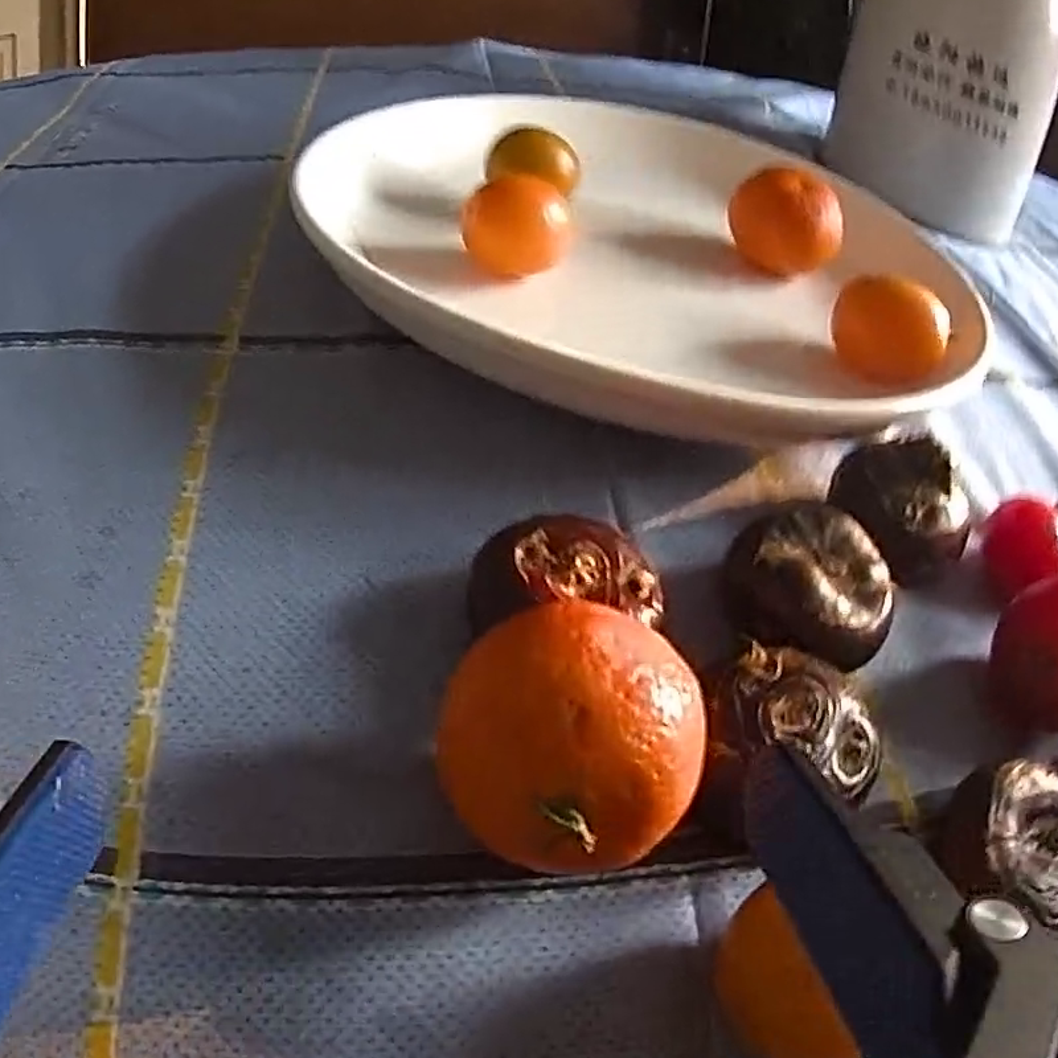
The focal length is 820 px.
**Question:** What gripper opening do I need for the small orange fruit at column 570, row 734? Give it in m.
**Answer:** 0.043m.

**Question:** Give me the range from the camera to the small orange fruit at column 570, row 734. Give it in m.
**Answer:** 0.116m.

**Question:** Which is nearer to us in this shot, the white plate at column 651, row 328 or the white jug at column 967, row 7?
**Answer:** The white plate.

